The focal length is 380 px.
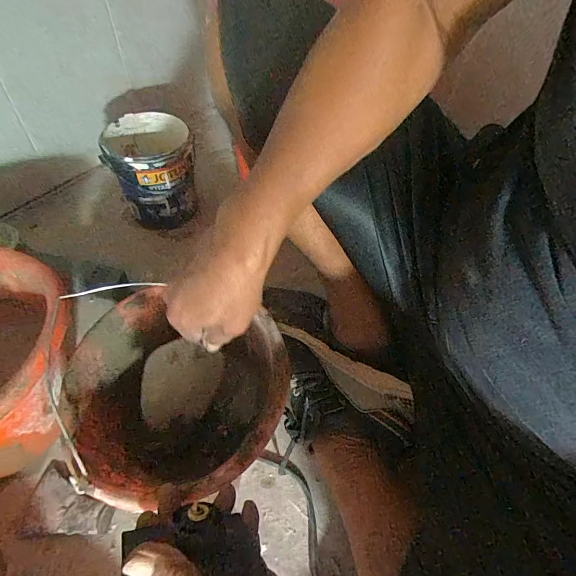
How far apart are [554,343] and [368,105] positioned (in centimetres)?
20.8

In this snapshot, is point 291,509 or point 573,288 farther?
point 291,509

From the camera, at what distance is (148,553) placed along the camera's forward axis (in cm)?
23.8

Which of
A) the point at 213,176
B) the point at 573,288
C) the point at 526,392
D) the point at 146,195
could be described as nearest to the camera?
the point at 573,288

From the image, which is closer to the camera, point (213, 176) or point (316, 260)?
point (316, 260)

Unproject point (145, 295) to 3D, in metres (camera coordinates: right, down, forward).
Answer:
(-0.176, 0.009, 0.467)

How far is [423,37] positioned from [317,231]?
20.7 centimetres

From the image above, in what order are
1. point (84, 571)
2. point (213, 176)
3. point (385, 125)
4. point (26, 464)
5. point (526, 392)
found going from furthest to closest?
point (213, 176)
point (26, 464)
point (84, 571)
point (385, 125)
point (526, 392)

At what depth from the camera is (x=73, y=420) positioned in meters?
0.389

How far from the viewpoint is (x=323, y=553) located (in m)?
0.451

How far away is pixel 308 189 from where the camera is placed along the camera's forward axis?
306 millimetres

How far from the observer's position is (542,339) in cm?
22.5

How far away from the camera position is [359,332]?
1.664ft

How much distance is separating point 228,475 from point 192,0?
1164 millimetres

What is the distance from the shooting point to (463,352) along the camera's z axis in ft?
0.933

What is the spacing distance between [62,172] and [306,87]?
698 mm

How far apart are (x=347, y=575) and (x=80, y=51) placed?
1024 millimetres

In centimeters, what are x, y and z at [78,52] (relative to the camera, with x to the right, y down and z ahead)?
(-43.5, -49.0, 78.8)

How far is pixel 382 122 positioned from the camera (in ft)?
1.004

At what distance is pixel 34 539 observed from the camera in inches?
17.50

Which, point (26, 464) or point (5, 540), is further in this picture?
point (26, 464)

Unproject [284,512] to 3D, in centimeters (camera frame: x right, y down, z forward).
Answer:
(-0.4, 28.2, 47.5)

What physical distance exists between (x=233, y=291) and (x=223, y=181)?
69.4 cm
